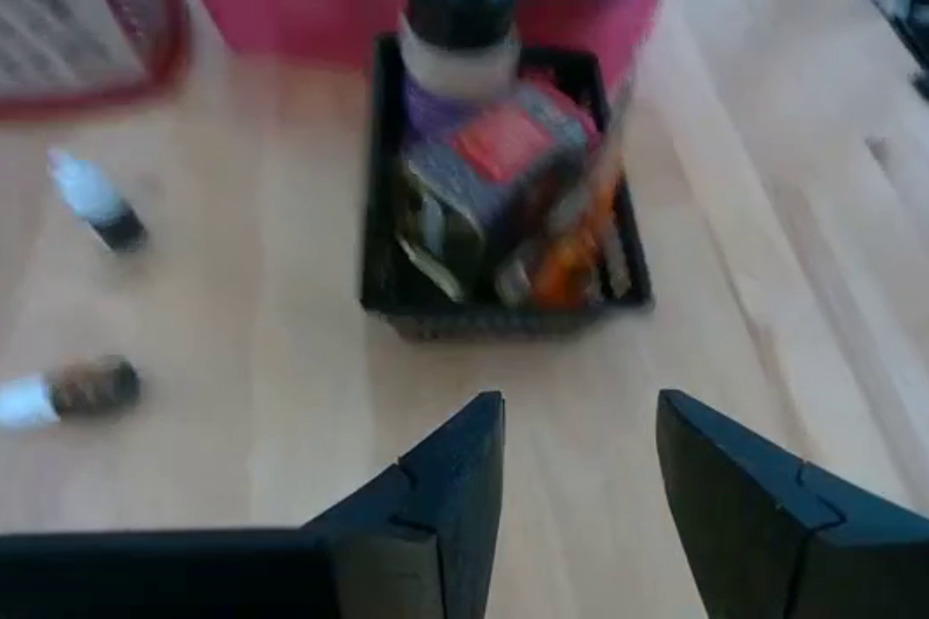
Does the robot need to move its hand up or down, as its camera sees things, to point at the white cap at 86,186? Up.
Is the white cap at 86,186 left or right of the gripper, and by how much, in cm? 18.6 cm to the left.
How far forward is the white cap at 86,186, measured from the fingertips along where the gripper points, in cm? Roughly 12.9 cm.
